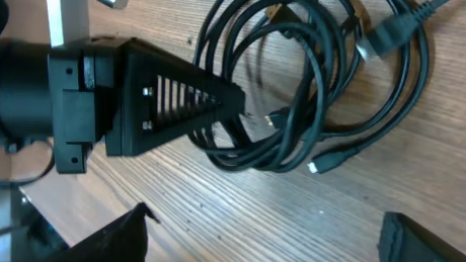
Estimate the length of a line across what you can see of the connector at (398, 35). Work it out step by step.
Real span ≈ 2.1 cm
Opposite edges: (389, 17), (404, 46)
Span in pixels = √((404 − 389)² + (46 − 17)²) = 33 px
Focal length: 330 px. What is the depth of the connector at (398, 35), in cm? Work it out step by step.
Depth = focal length × real span ÷ span in pixels = 330 × 2.1 ÷ 33 = 21.0 cm
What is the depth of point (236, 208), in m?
0.332
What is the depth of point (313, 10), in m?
0.222
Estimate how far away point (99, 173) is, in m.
0.499
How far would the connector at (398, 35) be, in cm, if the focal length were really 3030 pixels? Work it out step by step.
Depth = focal length × real span ÷ span in pixels = 3030 × 2.1 ÷ 33 = 192.8 cm
